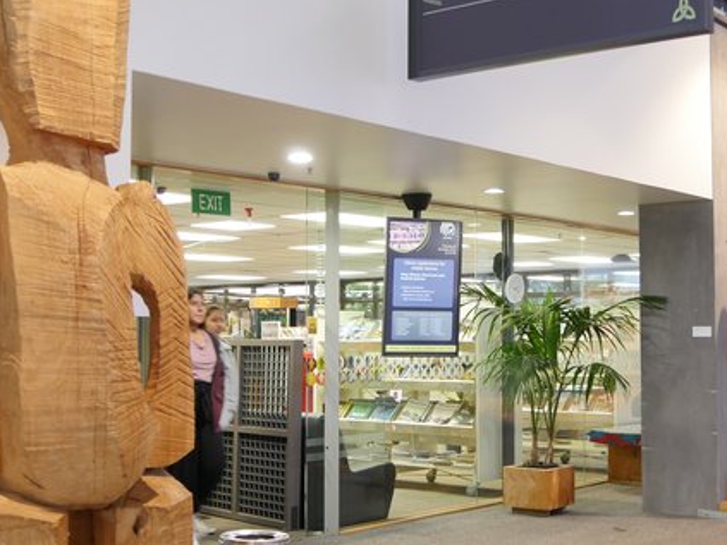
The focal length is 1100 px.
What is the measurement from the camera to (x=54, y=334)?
233 centimetres

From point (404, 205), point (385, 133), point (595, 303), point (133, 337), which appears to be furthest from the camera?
point (595, 303)

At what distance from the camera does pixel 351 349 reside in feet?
22.9

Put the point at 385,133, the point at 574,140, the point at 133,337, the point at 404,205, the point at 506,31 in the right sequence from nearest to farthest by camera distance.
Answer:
1. the point at 133,337
2. the point at 506,31
3. the point at 385,133
4. the point at 574,140
5. the point at 404,205

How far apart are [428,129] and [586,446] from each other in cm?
452

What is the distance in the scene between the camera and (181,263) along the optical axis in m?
2.67

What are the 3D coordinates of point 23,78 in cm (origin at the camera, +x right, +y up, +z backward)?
(-74, 42, -246)

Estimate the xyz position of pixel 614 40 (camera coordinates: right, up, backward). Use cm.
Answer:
(91, 85, -396)

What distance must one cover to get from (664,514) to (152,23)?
16.5ft

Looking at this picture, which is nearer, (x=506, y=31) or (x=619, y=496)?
(x=506, y=31)

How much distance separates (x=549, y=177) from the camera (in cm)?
654

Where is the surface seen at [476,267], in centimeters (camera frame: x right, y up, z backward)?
(83, 4, -800)

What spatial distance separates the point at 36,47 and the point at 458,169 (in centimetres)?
395

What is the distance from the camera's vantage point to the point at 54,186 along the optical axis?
244 cm

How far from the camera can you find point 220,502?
719cm

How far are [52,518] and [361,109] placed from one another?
2.88 meters

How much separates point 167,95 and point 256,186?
7.54 feet

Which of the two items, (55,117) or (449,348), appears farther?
(449,348)

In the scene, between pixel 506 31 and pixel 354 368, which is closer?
pixel 506 31

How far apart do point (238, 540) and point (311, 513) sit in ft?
11.3

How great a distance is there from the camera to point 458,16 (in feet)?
15.1

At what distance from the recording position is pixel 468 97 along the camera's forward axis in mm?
5472

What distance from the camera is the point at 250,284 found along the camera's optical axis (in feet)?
23.0
